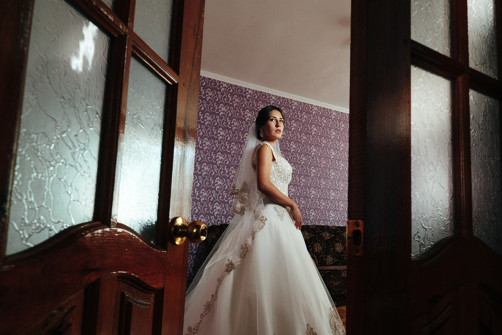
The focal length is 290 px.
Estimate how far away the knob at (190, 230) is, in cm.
63.3
